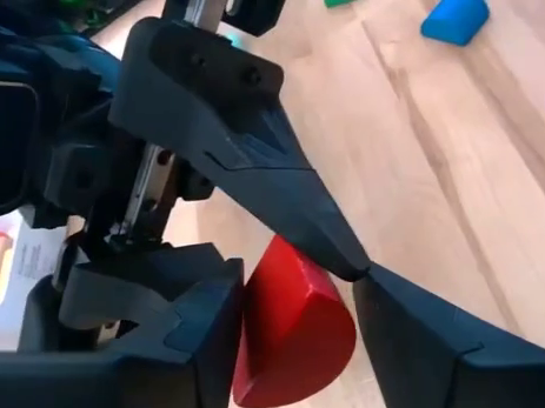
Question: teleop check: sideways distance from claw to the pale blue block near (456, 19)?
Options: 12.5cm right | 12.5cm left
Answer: 12.5cm right

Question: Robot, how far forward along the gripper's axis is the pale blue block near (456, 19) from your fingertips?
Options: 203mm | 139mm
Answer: 203mm

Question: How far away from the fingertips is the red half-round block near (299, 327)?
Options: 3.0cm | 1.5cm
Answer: 3.0cm

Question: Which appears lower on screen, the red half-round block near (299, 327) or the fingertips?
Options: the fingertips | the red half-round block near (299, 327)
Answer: the red half-round block near (299, 327)

